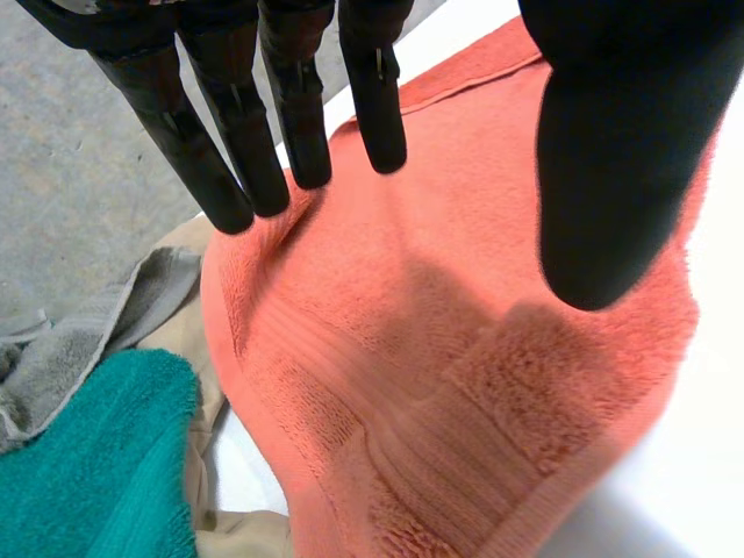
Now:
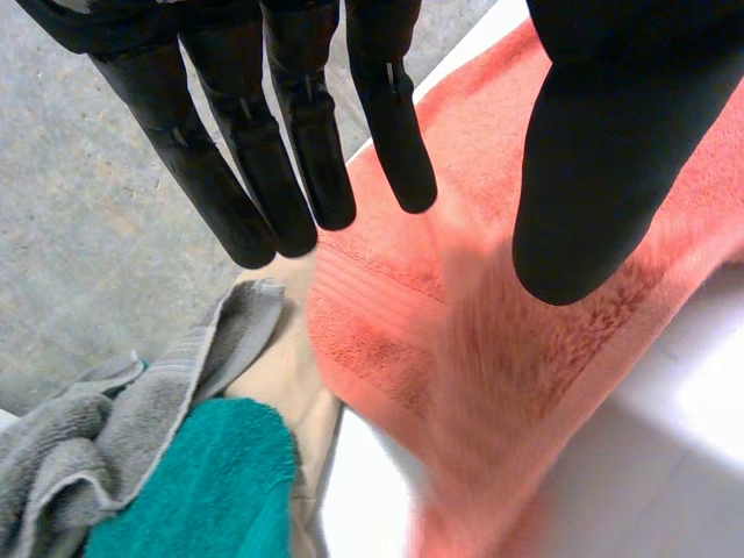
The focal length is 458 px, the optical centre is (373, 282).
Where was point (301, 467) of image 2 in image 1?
[201, 407]
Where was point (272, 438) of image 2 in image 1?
[179, 382]
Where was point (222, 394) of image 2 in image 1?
[134, 346]
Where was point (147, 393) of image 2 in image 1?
[60, 342]
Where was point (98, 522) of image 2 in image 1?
[4, 452]
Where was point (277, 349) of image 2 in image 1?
[189, 310]
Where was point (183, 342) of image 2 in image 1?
[98, 298]
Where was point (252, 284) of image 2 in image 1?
[171, 250]
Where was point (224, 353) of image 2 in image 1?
[138, 312]
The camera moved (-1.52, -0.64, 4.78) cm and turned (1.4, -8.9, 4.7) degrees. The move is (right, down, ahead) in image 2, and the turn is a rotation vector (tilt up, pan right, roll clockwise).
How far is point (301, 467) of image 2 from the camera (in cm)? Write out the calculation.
In image 1: (201, 407)
Lens distortion: small
Corrected for the turn = (201, 407) rotated by (-1.4, 8.9, -4.7) degrees = (288, 424)
Shift in y = 424 - 467 = -43 px
Pixels from centre = 424 - 282 = 142 px
Depth = (focal length · move down - pixels from centre · move ahead) / shift = (458 · (-0.64) - 142 · 4.78) / (-43) = (-293.12 - 678.76) / (-43) = -971.88 / (-43) = 22.6 cm
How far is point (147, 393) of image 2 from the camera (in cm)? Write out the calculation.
In image 1: (60, 342)
Lens distortion: small
Corrected for the turn = (60, 342) rotated by (-1.4, 8.9, -4.7) degrees = (160, 368)
Shift in y = 368 - 393 = -25 px
Pixels from centre = 368 - 282 = 86 px
Depth = (focal length · move down - pixels from centre · move ahead) / shift = (458 · (-0.64) - 86 · 4.78) / (-25) = (-293.12 - 411.08) / (-25) = -704.2 / (-25) = 28.2 cm
